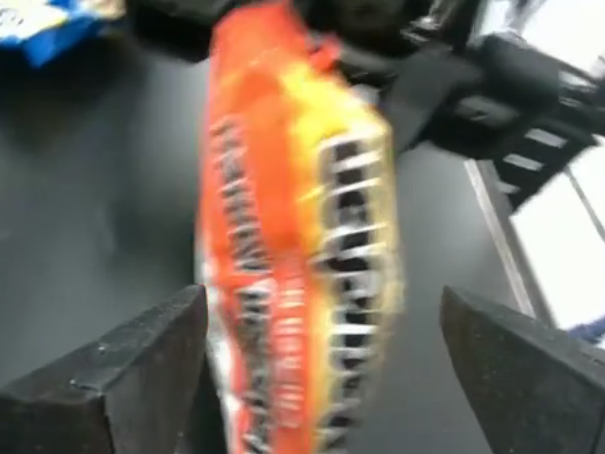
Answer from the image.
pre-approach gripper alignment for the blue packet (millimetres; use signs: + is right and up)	[-141, 83]
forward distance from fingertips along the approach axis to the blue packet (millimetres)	147
